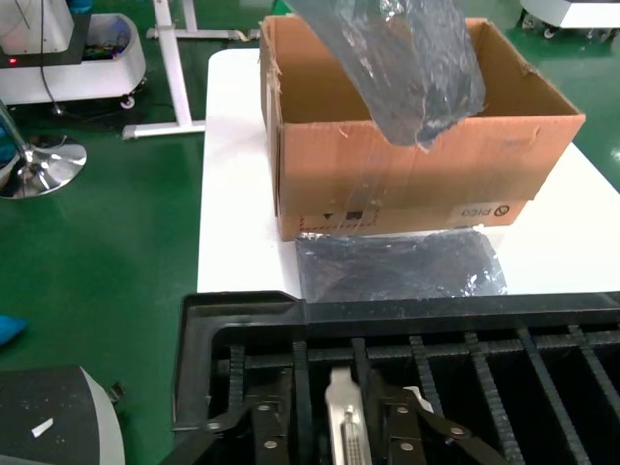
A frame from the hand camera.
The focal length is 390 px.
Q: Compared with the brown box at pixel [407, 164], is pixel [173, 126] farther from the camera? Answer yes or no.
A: yes
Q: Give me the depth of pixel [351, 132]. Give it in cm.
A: From where the picture was taken, pixel [351, 132] is about 36.4 cm away.
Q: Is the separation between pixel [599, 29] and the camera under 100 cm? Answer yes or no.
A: no
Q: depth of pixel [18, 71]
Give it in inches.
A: Pixel [18, 71] appears at a camera distance of 60.0 in.
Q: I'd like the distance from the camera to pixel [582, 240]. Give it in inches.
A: Pixel [582, 240] sits 19.9 in from the camera.
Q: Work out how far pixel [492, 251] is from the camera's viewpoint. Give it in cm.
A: Relative to the camera, pixel [492, 251] sits at a depth of 45.5 cm.
